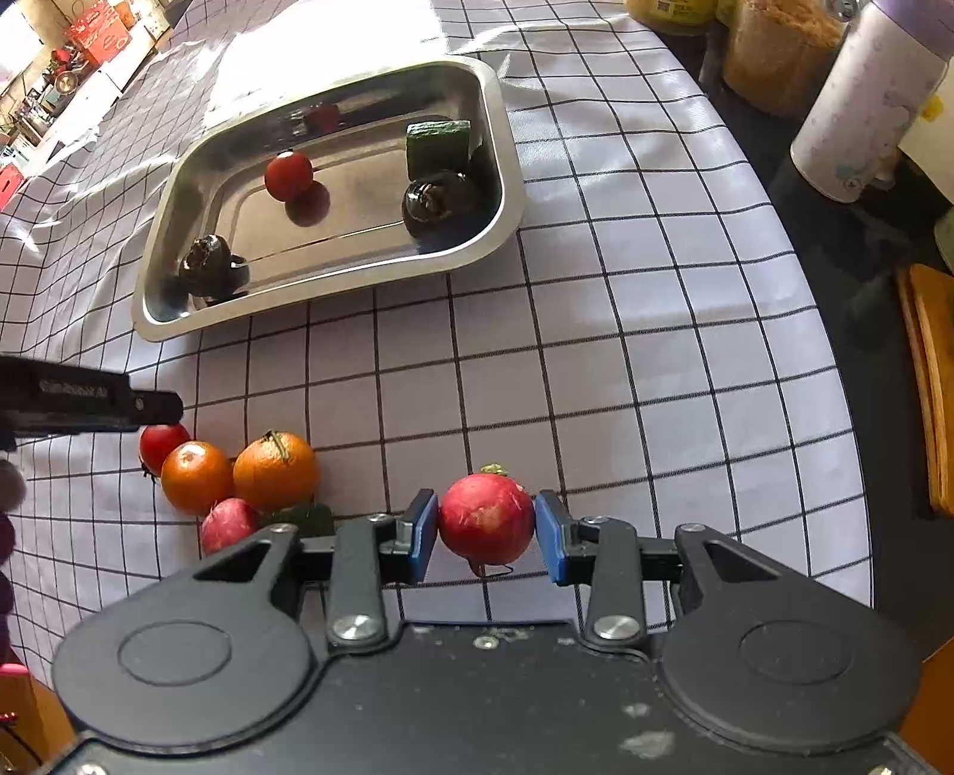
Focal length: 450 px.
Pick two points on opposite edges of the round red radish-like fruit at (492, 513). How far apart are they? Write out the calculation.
Actual size ≈ 2.9 cm
Opposite edges: (454, 553), (520, 485)
Apparent size = √((520 − 454)² + (553 − 485)²) = 95 px
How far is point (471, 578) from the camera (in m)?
0.19
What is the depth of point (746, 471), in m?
0.19
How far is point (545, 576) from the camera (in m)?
0.19
